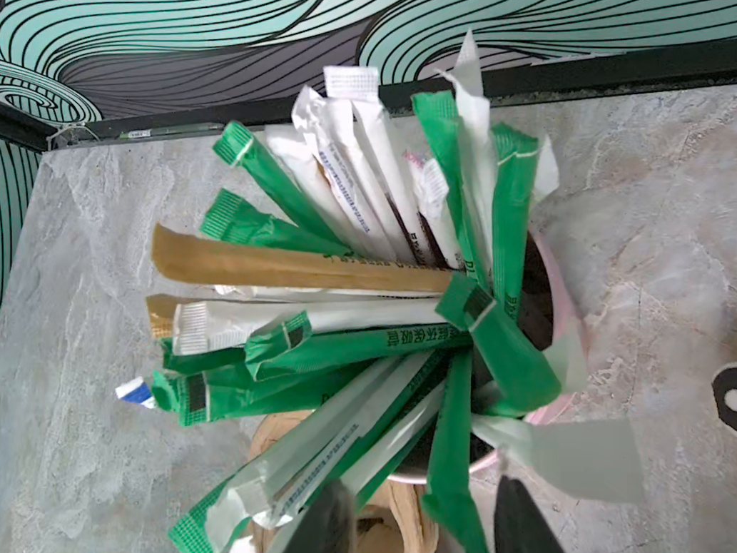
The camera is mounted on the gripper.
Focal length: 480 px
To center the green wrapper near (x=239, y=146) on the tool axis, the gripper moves two inches to the left and two inches up.
